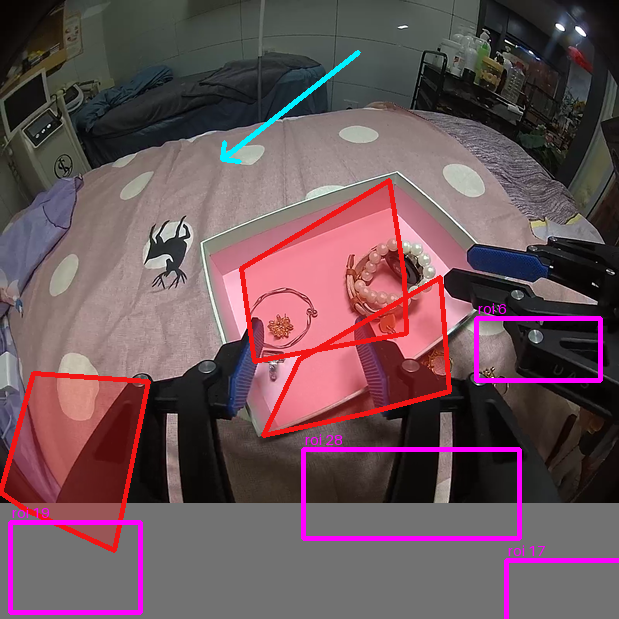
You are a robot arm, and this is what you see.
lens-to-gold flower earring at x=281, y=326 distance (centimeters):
17.8
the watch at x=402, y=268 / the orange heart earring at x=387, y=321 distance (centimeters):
4.4
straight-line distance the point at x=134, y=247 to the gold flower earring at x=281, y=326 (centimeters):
20.5
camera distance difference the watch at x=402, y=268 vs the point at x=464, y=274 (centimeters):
6.9
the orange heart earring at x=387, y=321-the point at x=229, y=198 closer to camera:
orange heart earring at x=387, y=321
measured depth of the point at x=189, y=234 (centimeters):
24.4
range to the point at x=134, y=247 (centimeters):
22.7
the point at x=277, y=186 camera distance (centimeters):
28.8
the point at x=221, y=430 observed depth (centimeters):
12.6
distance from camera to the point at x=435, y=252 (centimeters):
21.3
